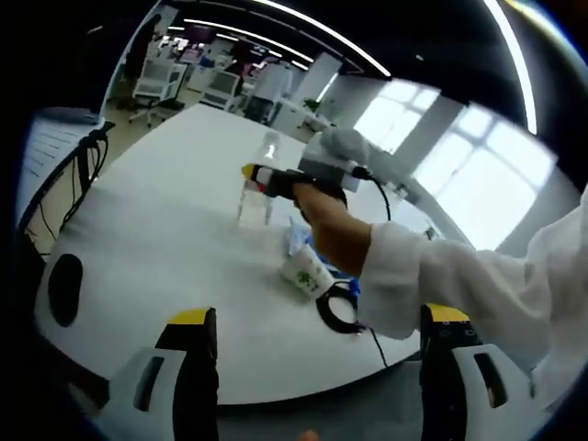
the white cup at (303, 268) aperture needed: 7.9 centimeters
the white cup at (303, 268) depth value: 30.8 centimeters
